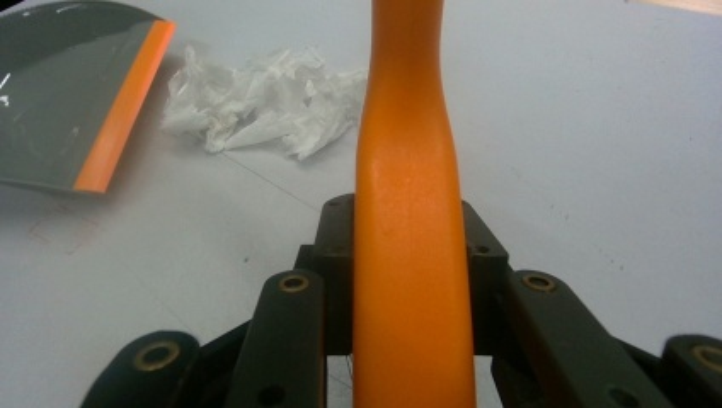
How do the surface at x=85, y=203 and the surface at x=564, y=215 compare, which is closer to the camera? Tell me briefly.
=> The surface at x=564, y=215, I think.
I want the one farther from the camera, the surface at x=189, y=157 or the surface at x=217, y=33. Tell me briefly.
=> That would be the surface at x=217, y=33.
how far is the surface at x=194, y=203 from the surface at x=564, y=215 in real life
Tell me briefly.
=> They're about 220 millimeters apart.
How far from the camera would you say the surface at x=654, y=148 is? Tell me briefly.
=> Looks like 216 millimeters.
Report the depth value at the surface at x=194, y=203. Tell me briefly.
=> 237 millimeters.
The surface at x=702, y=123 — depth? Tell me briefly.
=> The depth is 222 millimeters.
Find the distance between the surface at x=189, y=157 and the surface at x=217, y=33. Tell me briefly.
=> Around 159 millimeters, point to point.
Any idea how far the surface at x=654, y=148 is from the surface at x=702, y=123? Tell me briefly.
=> Somewhere around 38 millimeters.
